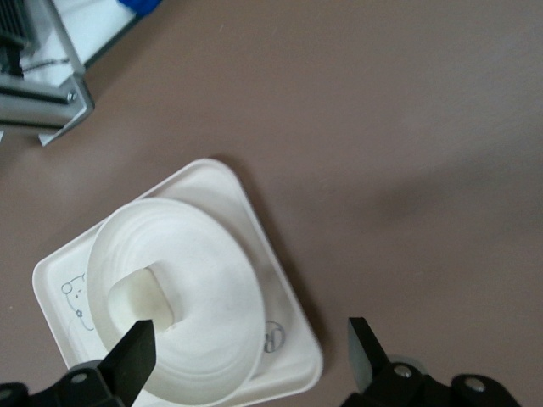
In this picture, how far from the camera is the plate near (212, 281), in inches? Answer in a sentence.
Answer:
Along the camera's viewing axis, the plate near (212, 281) is 11 in out.
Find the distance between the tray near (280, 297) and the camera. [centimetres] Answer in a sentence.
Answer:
Along the camera's viewing axis, the tray near (280, 297) is 28 cm out.
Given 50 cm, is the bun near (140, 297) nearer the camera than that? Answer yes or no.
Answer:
yes
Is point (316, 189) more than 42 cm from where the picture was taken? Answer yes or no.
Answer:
no
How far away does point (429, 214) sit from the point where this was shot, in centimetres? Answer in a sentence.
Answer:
The camera is separated from point (429, 214) by 23 cm.
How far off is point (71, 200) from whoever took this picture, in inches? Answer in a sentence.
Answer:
In camera coordinates, point (71, 200) has a depth of 14 in.
